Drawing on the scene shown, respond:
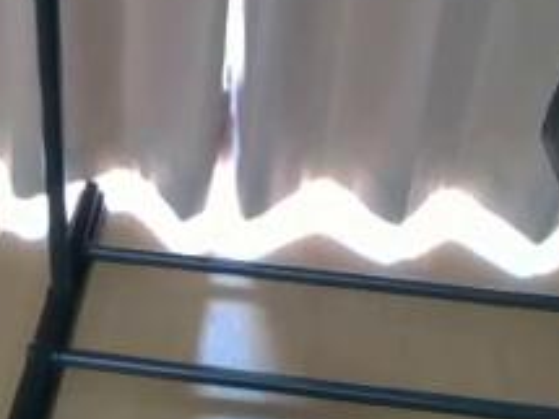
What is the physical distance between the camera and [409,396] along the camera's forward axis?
0.986 metres

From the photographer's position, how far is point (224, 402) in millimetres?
971

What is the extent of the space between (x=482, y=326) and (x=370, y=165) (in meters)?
0.237

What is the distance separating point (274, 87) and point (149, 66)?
0.156 meters

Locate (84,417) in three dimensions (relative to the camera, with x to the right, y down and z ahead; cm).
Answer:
(-21.7, 22.7, 93.5)

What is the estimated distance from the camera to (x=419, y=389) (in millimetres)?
1012

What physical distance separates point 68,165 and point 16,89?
13.3 cm

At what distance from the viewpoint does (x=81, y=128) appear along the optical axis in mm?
1085

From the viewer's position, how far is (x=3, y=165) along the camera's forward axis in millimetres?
1118

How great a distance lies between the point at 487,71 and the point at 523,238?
23.7 centimetres

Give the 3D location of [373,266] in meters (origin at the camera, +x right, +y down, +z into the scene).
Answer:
(0.115, 0.071, 1.130)

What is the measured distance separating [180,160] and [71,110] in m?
0.154

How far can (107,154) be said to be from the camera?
3.702 ft

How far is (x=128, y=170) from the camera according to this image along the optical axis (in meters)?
1.142

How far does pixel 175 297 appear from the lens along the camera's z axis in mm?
1068

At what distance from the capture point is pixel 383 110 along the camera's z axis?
3.435ft

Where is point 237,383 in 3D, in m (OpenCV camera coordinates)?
(-0.051, 0.194, 0.977)

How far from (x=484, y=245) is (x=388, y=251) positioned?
0.124 m
